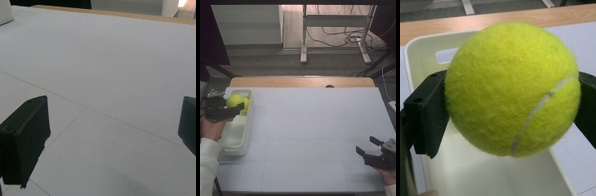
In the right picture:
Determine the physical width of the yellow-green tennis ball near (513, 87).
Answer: The true width of the yellow-green tennis ball near (513, 87) is 2.1 inches.
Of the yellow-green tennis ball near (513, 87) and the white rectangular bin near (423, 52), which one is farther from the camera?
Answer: Comparing how far the white rectangular bin near (423, 52) and the yellow-green tennis ball near (513, 87) are from the camera, the farther is the white rectangular bin.
